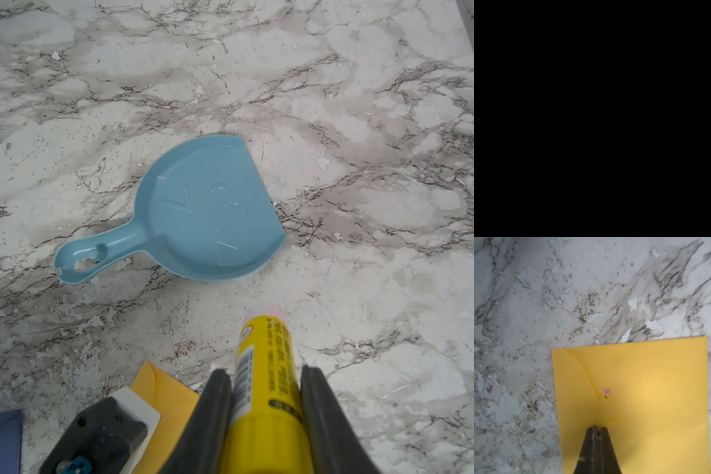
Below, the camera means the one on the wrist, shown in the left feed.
camera-to-blue dustpan at 207,206 distance (mm) = 286
depth order pixel 291,194 vs pixel 347,364 - farther = pixel 291,194
camera range to pixel 104,101 (mm) = 322
pixel 254,261 depth from viewpoint (mm) = 269
